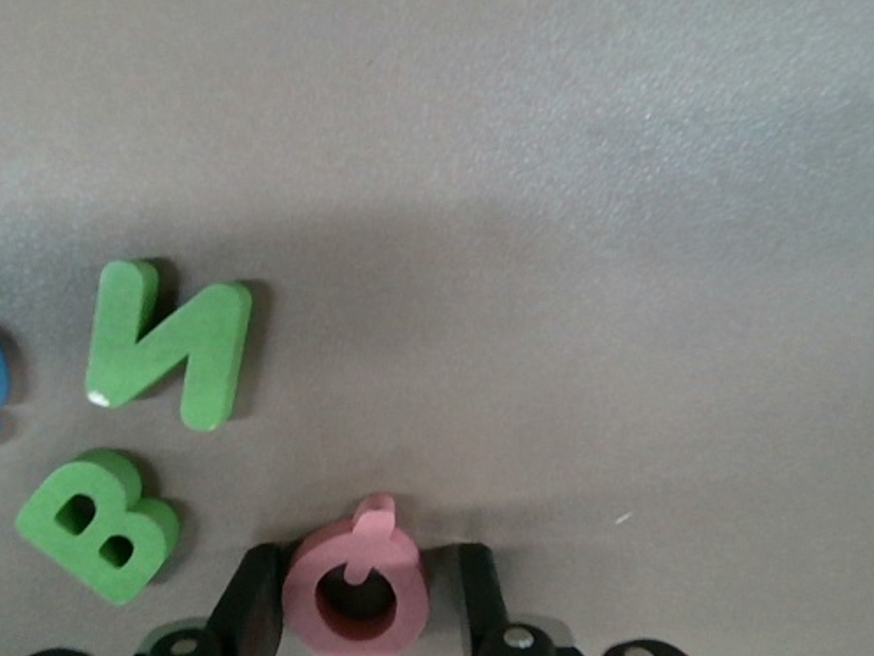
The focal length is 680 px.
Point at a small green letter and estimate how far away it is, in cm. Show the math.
Pixel: (86, 516)
Edge pixels: (47, 477), (163, 564)
Size in pixels = √((163 - 47)² + (564 - 477)²) = 145 px
True size ≈ 3.1 cm
Distance = focal length · true size / size in pixels = 680 · 3.1 / 145 = 14.5 cm
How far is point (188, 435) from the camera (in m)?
0.150
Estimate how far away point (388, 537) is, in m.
0.141
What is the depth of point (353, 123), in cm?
13.8
